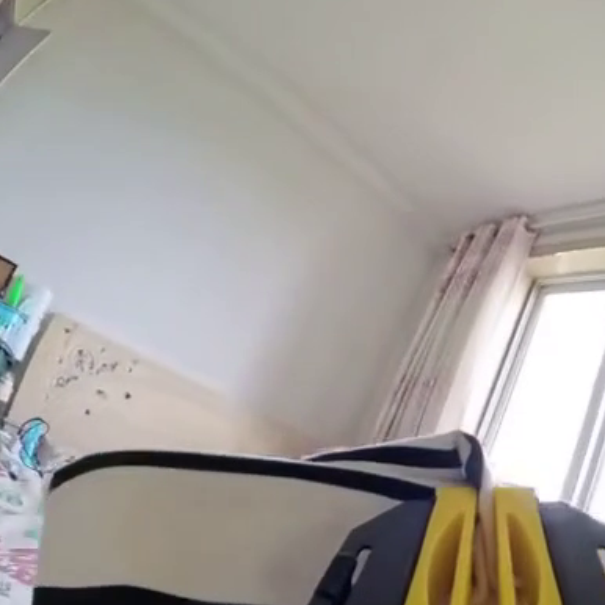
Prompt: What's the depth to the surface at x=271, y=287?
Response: The camera is separated from the surface at x=271, y=287 by 3.29 metres.

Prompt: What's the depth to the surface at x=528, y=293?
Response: The camera is separated from the surface at x=528, y=293 by 3.05 metres.

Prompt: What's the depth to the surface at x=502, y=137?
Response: The camera is separated from the surface at x=502, y=137 by 2.72 metres.

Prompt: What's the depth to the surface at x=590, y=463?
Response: The camera is separated from the surface at x=590, y=463 by 1.89 metres.

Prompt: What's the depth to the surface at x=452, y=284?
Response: The camera is separated from the surface at x=452, y=284 by 3.34 metres.

